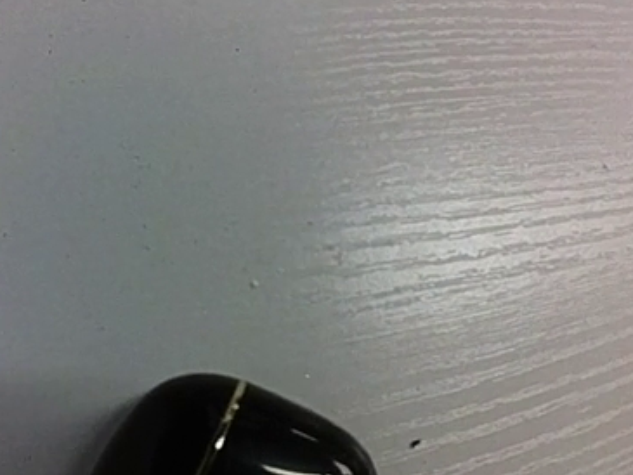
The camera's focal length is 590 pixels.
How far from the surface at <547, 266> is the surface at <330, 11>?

roughly 69 millimetres

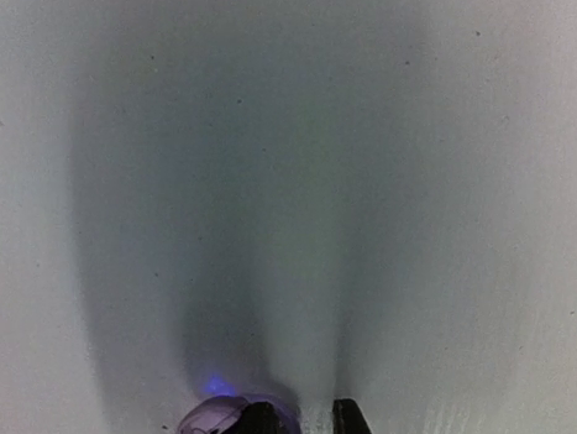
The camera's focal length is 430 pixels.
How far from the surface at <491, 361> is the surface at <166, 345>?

roughly 77 millimetres

